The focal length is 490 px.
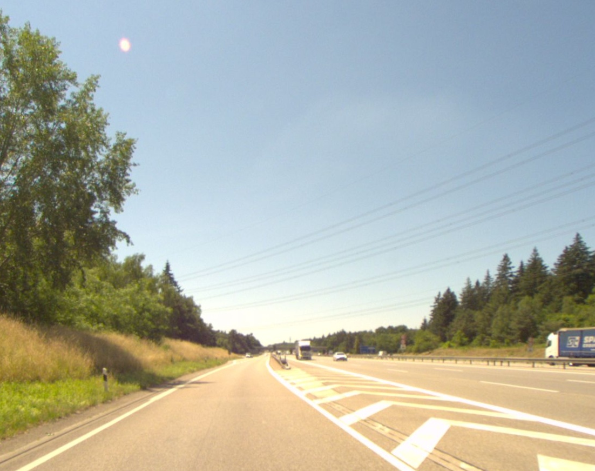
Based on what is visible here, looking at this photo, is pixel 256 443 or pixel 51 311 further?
pixel 51 311

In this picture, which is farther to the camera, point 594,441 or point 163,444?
point 594,441

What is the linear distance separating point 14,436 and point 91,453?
101 inches

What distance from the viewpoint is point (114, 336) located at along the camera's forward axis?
3303 cm

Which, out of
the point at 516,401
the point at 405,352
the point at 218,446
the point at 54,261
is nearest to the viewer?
the point at 218,446

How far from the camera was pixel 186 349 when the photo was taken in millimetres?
53744

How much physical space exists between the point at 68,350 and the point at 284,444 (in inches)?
570

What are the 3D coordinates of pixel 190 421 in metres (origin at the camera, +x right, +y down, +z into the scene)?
(-2.66, 4.49, 11.23)

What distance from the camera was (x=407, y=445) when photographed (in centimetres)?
870

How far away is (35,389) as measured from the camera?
13144 mm

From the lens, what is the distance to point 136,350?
113 ft

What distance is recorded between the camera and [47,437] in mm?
8990

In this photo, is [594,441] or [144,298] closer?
[594,441]

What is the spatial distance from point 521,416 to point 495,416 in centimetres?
68

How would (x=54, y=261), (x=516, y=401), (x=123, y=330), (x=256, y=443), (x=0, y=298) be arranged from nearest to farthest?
(x=256, y=443), (x=516, y=401), (x=0, y=298), (x=54, y=261), (x=123, y=330)

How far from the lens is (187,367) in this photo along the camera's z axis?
40.4 metres

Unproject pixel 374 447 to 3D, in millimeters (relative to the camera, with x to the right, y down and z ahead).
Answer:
(1397, 3805, 8553)

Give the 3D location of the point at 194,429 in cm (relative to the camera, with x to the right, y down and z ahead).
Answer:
(-230, 420, 1005)

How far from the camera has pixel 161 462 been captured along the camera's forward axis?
6.80 meters

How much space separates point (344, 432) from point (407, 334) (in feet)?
226

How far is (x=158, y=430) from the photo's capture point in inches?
388

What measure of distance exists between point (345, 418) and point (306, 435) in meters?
3.07

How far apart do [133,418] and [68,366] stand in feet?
22.1
